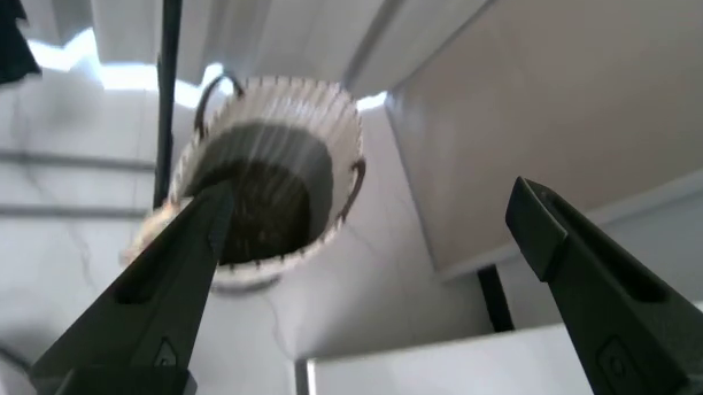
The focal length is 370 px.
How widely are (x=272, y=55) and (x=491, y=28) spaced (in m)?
0.705

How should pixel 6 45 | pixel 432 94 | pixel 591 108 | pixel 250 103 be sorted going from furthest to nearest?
1. pixel 432 94
2. pixel 591 108
3. pixel 250 103
4. pixel 6 45

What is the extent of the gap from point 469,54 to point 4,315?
144.1cm

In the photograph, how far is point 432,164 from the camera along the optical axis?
4.526 feet

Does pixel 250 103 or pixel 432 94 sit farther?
pixel 432 94

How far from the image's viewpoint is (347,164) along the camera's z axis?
817 mm

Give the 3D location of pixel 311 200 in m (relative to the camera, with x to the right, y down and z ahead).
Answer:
(-0.109, 0.007, 1.006)

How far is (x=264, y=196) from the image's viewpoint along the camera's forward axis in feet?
3.638

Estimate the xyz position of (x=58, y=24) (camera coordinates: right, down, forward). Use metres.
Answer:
(-0.770, -0.454, 0.944)

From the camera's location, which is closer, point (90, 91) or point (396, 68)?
point (90, 91)

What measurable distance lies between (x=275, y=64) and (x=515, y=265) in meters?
1.031

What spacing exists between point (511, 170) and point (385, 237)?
45.5cm

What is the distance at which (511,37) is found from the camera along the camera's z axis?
44.97 inches

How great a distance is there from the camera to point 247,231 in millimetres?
1063

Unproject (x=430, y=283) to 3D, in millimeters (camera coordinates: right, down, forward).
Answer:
(272, 298, 1301)

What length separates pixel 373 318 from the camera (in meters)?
1.143

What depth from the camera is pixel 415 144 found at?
145.9 centimetres

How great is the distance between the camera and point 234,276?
0.582 m

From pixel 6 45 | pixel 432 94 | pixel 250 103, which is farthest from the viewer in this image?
pixel 432 94

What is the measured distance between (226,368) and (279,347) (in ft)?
0.464

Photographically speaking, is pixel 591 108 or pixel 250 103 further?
pixel 591 108

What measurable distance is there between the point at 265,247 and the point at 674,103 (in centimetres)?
105.2

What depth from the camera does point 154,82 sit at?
3.602 ft
